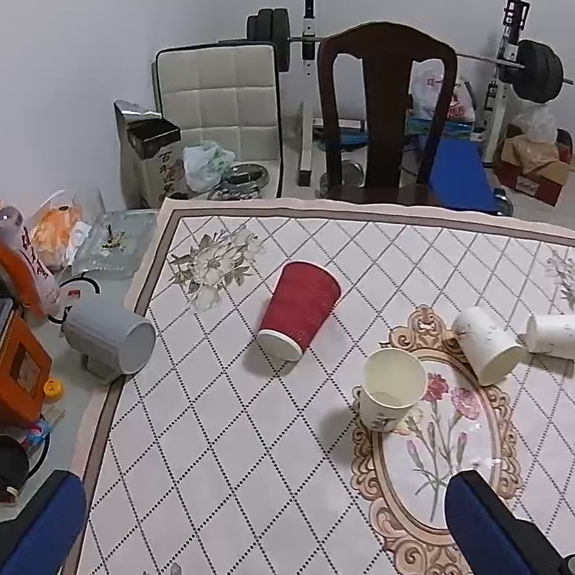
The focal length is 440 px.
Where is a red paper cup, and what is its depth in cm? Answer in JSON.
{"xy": [299, 318], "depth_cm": 52.0}
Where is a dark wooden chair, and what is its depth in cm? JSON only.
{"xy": [385, 112], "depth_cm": 111.2}
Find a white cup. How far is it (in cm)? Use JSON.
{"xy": [393, 388], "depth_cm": 44.0}
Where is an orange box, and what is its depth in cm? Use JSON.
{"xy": [11, 375], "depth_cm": 47.2}
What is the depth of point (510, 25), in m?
1.361
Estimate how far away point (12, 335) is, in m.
0.477
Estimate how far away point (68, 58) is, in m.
0.730
